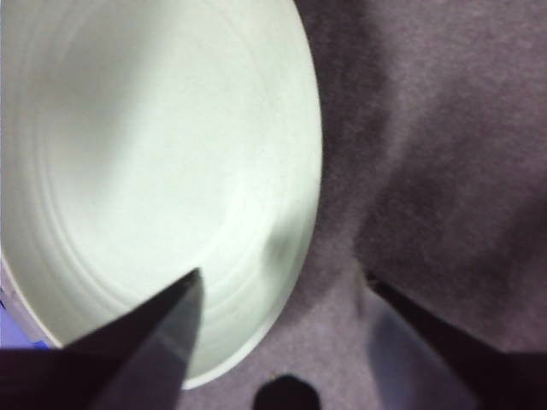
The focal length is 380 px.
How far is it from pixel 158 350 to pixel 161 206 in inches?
3.63

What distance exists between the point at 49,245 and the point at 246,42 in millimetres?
159

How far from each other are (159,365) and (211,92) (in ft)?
0.332

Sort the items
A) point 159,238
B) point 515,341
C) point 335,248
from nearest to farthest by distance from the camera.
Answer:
point 515,341, point 335,248, point 159,238

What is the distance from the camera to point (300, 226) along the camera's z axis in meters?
0.118

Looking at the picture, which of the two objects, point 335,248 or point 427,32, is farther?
point 335,248

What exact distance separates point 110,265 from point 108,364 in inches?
5.49

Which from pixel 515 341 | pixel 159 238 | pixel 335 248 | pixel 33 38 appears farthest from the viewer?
pixel 33 38

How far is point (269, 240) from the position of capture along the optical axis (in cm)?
13.7

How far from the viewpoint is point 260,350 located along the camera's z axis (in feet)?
0.518

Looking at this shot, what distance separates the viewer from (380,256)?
129 mm

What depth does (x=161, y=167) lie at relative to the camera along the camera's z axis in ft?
0.569

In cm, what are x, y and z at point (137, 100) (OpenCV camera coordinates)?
(-6.6, -4.8, 17.8)

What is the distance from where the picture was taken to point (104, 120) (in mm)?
191

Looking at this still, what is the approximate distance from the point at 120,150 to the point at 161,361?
0.403 feet

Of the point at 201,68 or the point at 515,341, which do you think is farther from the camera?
the point at 201,68

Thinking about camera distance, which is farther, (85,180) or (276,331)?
(85,180)

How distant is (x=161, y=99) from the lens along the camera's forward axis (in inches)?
6.69

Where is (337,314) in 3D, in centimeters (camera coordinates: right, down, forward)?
(2.0, 4.0, 13.9)

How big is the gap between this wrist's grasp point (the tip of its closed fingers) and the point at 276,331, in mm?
31

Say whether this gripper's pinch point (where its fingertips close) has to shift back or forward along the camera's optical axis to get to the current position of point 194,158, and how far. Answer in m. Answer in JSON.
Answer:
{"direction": "forward", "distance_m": 0.027}

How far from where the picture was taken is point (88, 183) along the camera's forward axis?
7.98 inches

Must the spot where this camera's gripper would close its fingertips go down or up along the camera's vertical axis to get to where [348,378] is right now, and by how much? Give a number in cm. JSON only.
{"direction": "down", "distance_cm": 3.7}

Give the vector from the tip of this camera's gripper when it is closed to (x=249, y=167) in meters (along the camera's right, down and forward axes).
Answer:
(-0.011, -0.039, 0.009)

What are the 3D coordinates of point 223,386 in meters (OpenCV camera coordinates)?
(-0.025, 0.080, 0.170)

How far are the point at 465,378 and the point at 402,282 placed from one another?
2.21 inches

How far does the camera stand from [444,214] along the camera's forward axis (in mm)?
118
